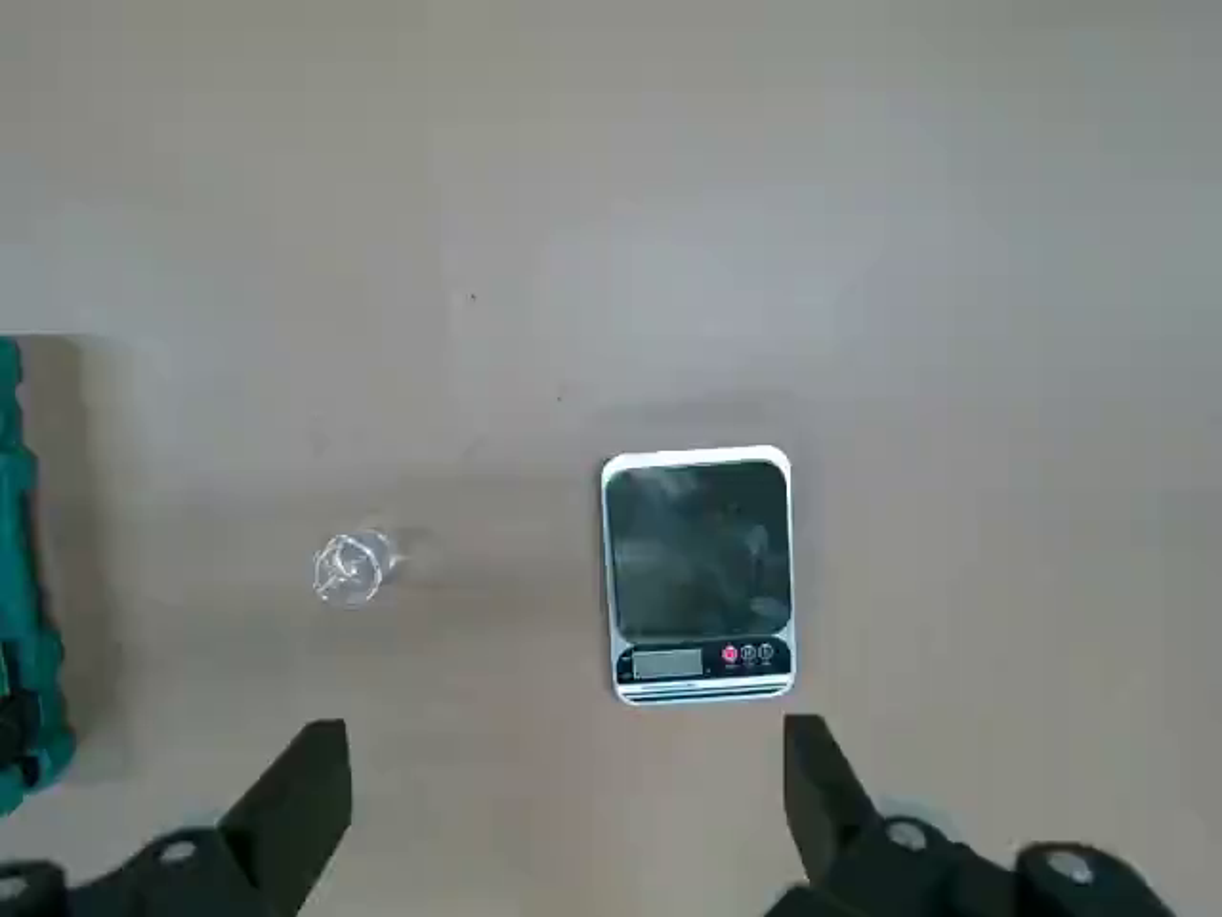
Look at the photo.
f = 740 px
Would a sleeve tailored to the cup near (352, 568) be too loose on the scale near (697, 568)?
No
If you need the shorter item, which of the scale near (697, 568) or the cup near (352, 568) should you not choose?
The scale
